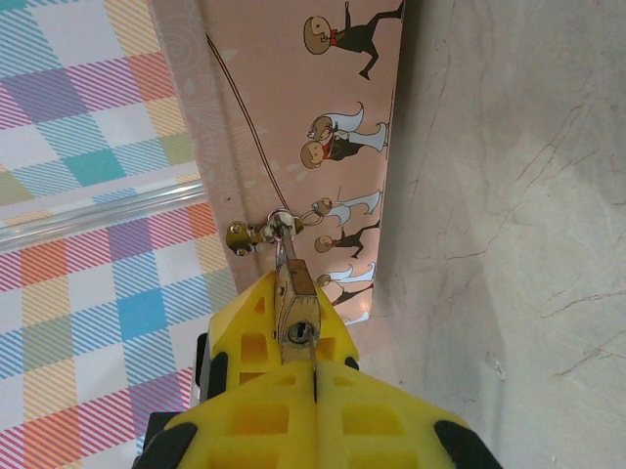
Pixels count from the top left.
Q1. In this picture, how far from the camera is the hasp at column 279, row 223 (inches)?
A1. I'd say 7.3 inches.

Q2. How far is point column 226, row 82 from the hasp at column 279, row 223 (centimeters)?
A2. They're about 6.9 centimeters apart.

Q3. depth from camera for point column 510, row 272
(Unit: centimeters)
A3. Maybe 14.1 centimeters.

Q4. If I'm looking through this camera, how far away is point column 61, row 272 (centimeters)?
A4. That's 78.1 centimeters.

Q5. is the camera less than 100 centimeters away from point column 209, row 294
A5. Yes

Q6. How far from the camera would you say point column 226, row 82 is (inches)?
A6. The camera is 5.6 inches from point column 226, row 82.

